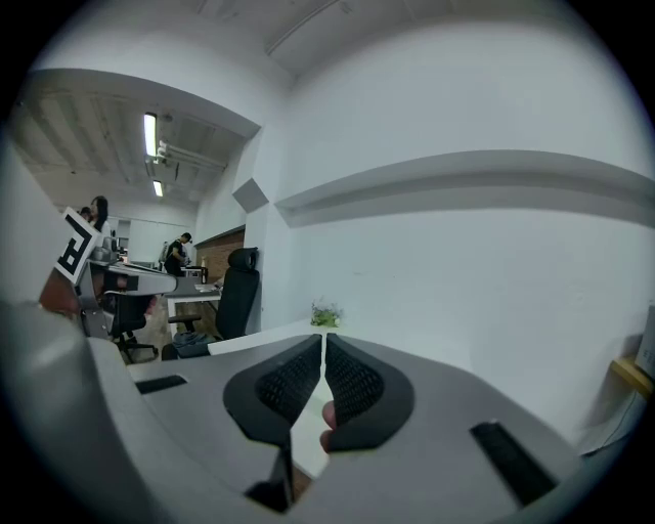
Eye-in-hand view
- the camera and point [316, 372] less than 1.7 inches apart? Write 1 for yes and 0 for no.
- 0
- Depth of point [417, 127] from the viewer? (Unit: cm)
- The camera is 43.8 centimetres from point [417, 127].
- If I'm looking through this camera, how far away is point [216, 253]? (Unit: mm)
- Somewhere near 2557 millimetres.
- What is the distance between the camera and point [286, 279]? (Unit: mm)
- Maybe 1093 millimetres.
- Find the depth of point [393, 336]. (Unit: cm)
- It's roughly 62.2 centimetres from the lens.
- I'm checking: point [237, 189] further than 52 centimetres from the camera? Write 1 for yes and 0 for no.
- 1
